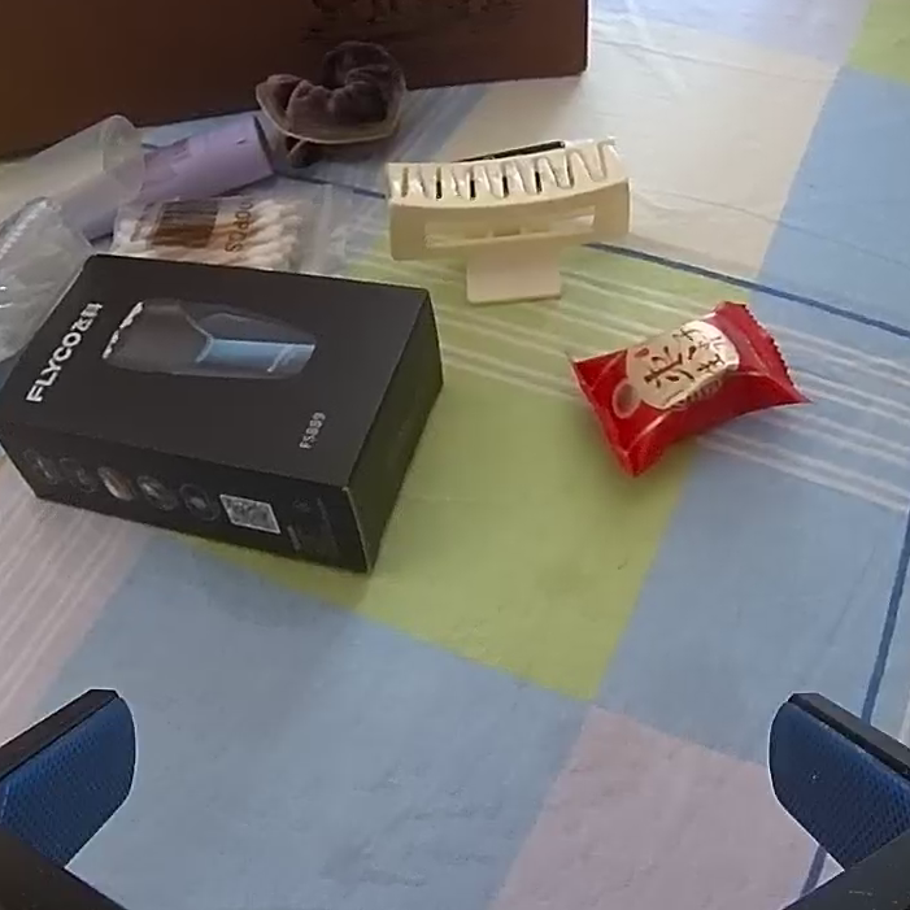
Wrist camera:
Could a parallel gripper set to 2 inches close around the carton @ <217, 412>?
no
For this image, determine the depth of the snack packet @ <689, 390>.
~289 millimetres
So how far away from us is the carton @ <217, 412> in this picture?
~274 millimetres
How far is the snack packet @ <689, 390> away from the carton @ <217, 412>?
~141 millimetres
